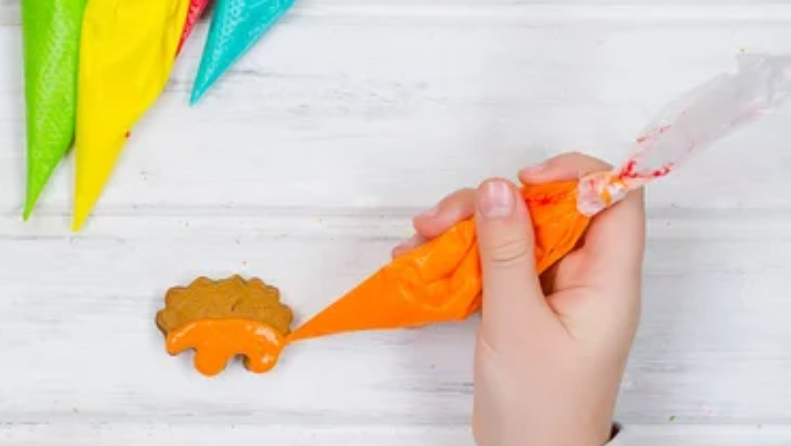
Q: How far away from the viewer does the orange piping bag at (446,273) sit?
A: 808 millimetres.
